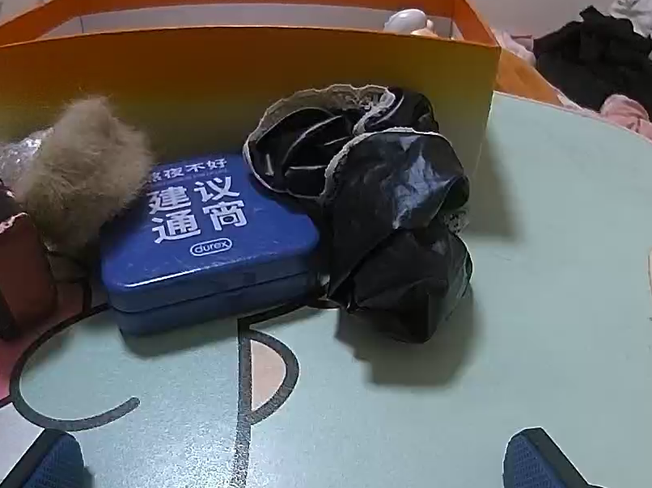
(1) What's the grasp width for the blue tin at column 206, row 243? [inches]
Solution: 2.5 inches.
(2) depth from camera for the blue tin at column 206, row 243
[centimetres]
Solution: 14.4 centimetres.
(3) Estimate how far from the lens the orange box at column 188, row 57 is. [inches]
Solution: 6.4 inches.
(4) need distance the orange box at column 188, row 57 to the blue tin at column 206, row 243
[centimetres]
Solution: 7.3 centimetres.
